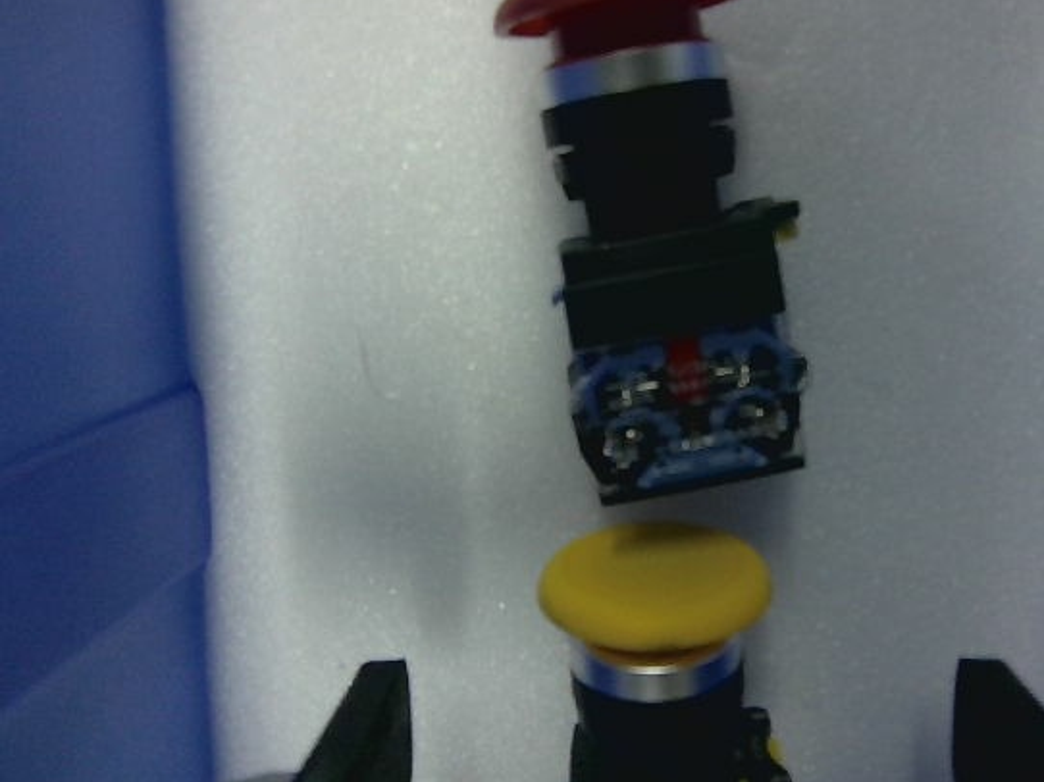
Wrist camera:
is a 8cm opening between the fingers too small for the yellow button seen at 661,586? True or false? Answer: false
For a robot that picked up the yellow button seen at 661,586, which way would it carry it to reach the white foam seen at 944,60, left or right in the frame? Answer: right
In the image, should the yellow button seen at 661,586 move up or down to reach the white foam seen at 944,60? Answer: up
